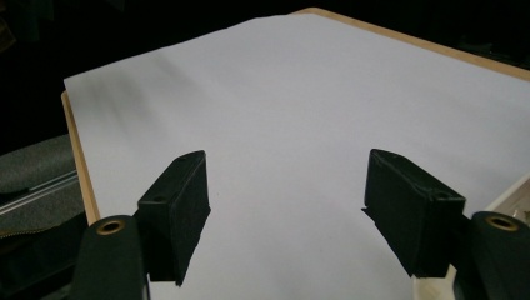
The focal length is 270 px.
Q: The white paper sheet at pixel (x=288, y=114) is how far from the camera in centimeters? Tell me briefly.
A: Close to 33.7 centimeters.
